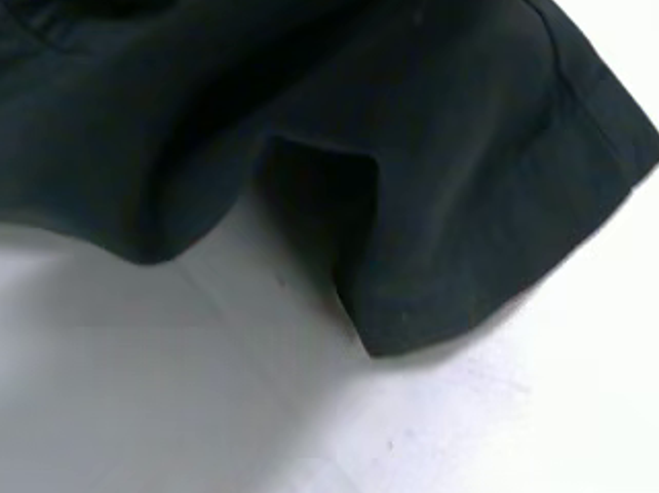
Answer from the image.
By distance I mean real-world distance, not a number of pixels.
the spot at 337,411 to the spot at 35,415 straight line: 0.074 meters
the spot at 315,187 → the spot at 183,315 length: 0.057 meters
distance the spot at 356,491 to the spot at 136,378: 0.061 meters
